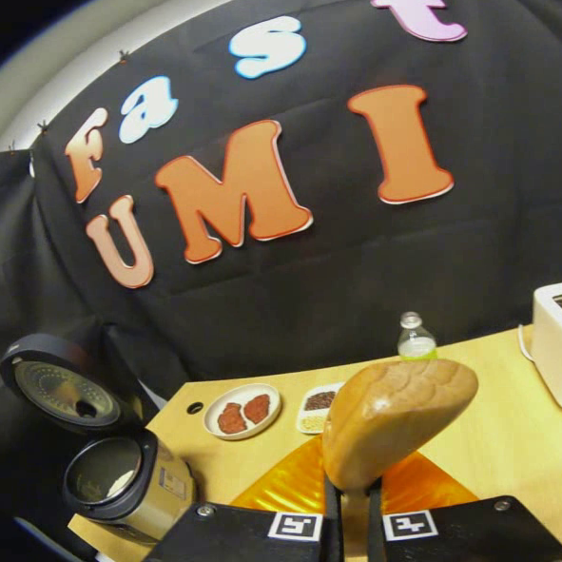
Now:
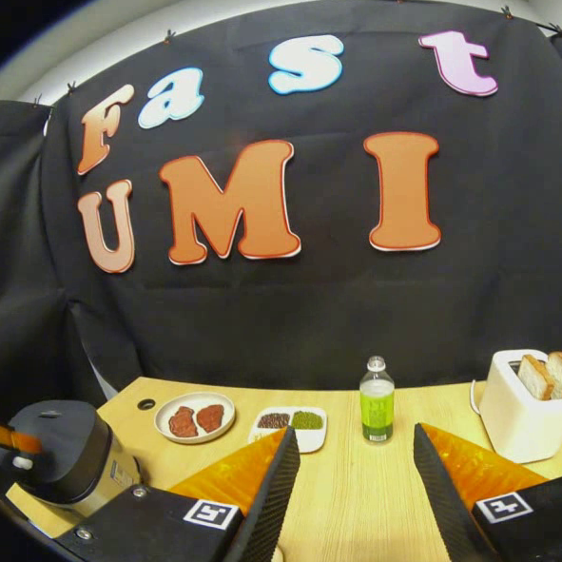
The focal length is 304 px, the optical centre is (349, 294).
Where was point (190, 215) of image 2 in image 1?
[196, 213]
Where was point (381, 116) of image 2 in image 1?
[358, 76]
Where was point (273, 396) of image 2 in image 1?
[316, 375]
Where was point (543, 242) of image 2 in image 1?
[558, 171]
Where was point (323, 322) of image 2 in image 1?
[354, 291]
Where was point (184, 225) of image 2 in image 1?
[193, 224]
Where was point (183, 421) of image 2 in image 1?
[231, 417]
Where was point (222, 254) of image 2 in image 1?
[236, 243]
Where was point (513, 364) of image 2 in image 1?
[558, 299]
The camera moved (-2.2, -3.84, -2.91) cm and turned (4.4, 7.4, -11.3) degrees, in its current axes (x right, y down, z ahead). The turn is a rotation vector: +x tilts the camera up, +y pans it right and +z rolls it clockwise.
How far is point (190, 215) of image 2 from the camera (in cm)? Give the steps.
In image 1: (196, 213)
Lens distortion: too large to triangulate
Estimated depth: about 65.4 cm
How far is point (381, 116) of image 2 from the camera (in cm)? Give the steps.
In image 1: (358, 76)
Lens distortion: too large to triangulate
Estimated depth: about 58.5 cm
